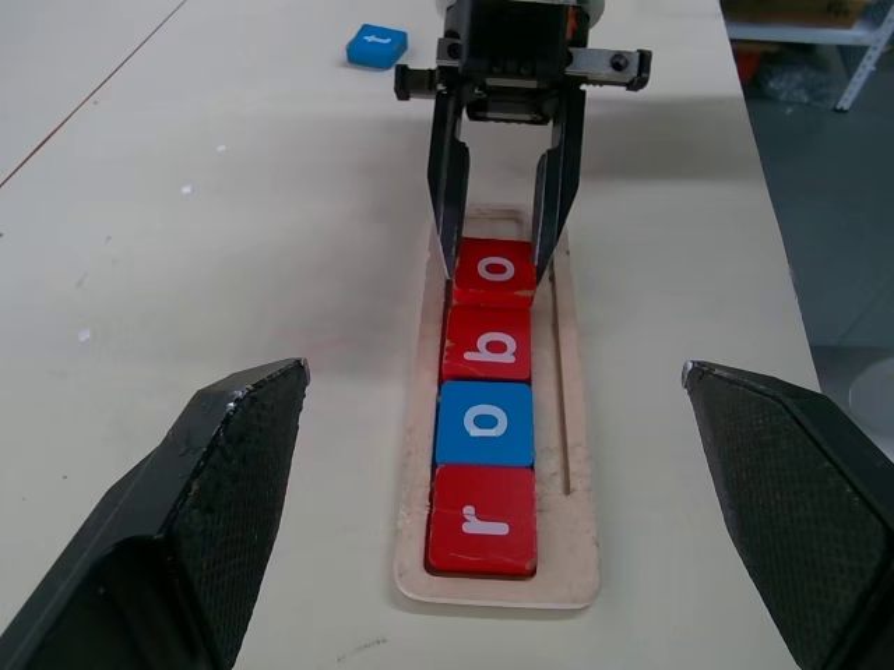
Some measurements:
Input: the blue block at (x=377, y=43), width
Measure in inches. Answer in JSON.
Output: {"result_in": 1.3}
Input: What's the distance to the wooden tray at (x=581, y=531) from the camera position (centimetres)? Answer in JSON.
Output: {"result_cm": 16.2}
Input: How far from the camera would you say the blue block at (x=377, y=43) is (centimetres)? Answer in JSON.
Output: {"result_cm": 33.4}
